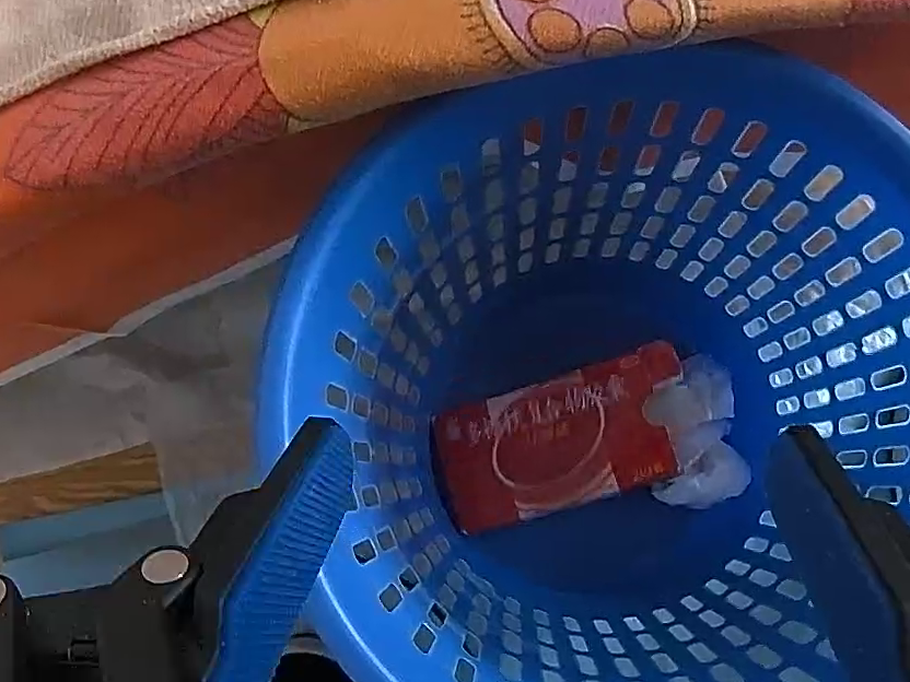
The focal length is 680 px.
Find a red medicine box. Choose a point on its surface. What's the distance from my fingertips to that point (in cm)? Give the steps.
Where the fingertips would meet: pixel (550, 432), depth: about 13.1 cm
Red medicine box: pixel (563, 442), depth: about 37.3 cm
Ahead = object depth - fingertip depth = 37.3 - 13.1 = 24.2 cm
Right of the fingertips: about 0.7 cm
Down from the fingertips: about 7.0 cm
Total distance = sqrt(ahead^2 + right^2 + down^2) = sqrt(24.2^2 + 0.7^2 + 7.0^2) = 25.2 cm
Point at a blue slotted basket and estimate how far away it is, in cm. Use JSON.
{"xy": [722, 200], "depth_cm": 30.1}
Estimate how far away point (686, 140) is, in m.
0.268
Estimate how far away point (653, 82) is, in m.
0.232
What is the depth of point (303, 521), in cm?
9.2
